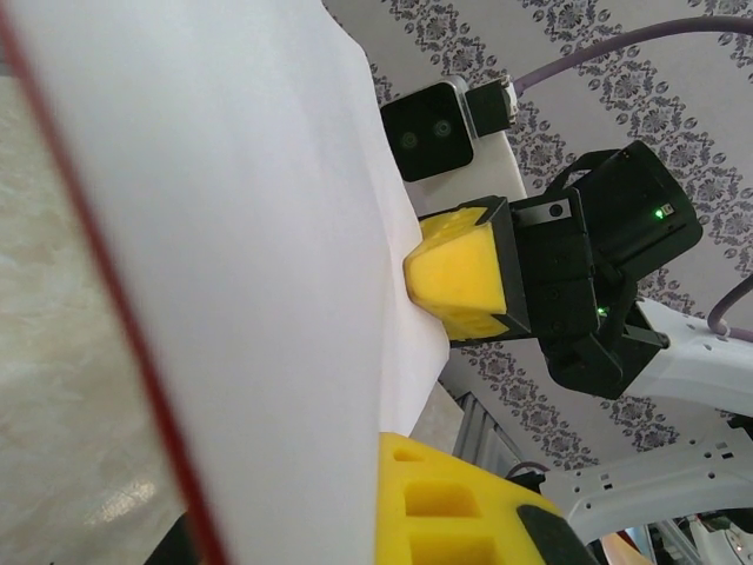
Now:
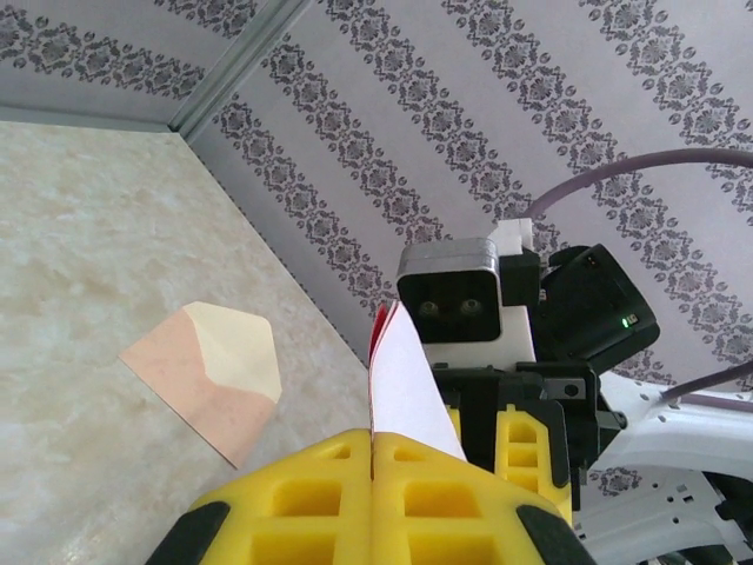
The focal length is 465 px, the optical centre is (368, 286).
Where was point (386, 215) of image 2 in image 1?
hidden
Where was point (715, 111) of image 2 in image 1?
out of view
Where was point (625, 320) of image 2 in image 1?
moved
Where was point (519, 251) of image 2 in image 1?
moved
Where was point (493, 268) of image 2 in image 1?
moved
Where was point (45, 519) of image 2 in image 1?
[59, 452]
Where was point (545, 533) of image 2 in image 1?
on the gripper
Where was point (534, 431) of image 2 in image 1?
moved
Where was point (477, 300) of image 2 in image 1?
moved
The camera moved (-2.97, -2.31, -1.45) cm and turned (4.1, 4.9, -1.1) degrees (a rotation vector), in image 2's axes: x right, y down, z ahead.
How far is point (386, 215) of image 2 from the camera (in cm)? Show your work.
Same point in image 1: hidden, so can't triangulate
Depth by eye ~ 77.6 cm
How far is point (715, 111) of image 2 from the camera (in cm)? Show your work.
Same point in image 1: out of view, so can't triangulate
Depth by eye ~ 61.1 cm
